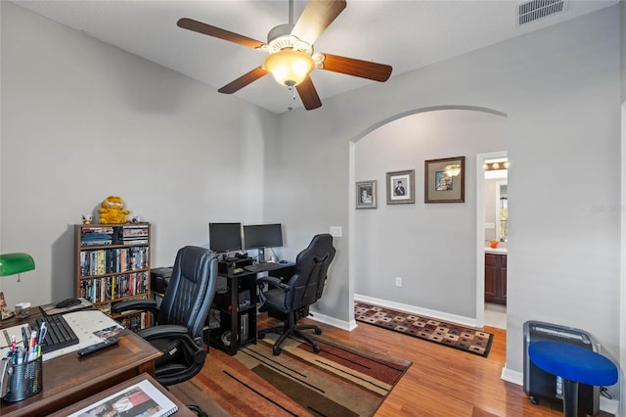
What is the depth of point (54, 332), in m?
1.328
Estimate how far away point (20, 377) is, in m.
0.897
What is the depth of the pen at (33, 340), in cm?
94.9
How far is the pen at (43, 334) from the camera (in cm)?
100.8
